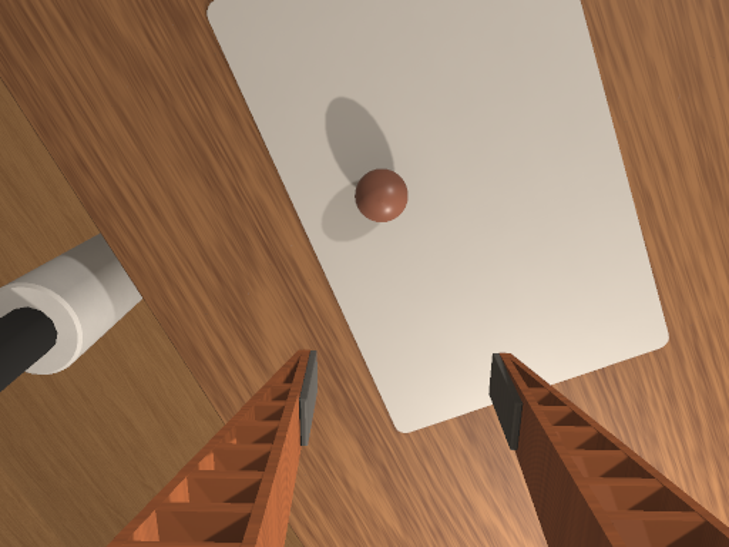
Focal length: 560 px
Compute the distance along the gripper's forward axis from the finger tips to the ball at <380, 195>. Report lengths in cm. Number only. 29.0
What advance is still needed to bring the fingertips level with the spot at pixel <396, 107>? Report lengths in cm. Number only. 33.1
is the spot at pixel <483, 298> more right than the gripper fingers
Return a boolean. True
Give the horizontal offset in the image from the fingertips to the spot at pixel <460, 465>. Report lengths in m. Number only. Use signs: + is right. +0.082
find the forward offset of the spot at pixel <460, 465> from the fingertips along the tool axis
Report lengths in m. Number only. 0.337
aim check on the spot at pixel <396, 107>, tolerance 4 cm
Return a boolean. False
